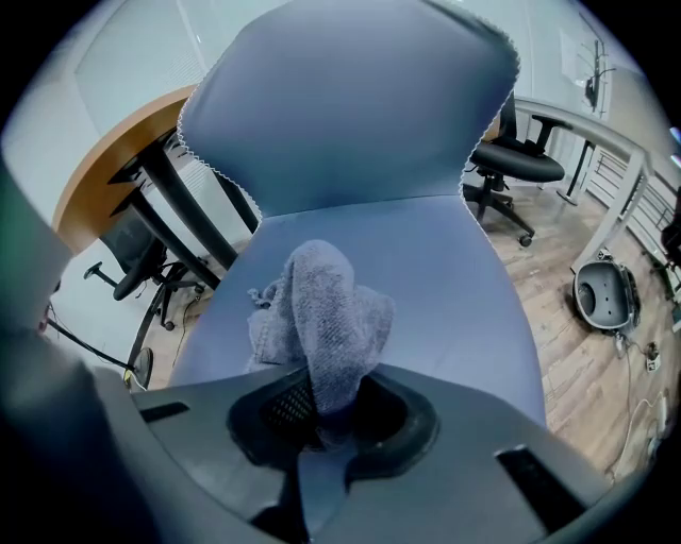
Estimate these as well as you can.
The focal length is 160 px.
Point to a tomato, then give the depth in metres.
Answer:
Tomato not visible
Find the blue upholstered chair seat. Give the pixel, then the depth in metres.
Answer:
(451, 265), 0.15 m
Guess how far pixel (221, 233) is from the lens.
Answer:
1.16 m
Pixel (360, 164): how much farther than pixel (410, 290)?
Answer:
0.05 m
